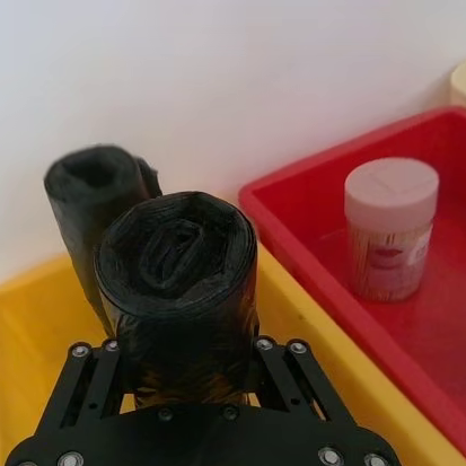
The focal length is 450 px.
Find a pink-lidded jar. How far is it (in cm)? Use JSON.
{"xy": [390, 192], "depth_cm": 25.3}
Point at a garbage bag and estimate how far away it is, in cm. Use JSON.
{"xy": [202, 352], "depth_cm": 12.8}
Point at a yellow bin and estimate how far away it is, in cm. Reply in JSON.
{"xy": [40, 313], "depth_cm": 31.3}
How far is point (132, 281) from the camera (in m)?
0.12
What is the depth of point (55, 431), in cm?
11.4
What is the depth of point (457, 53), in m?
0.38
